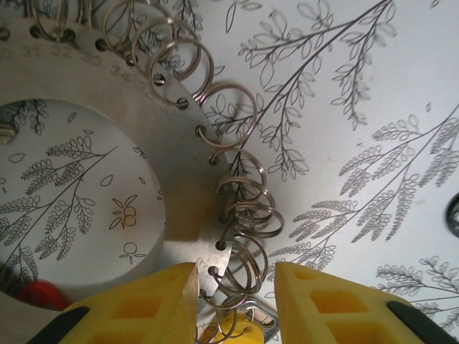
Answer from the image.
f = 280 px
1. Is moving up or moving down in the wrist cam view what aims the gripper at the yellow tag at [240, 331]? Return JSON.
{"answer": "down"}
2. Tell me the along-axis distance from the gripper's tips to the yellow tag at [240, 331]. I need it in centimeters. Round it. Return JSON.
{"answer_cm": 1}
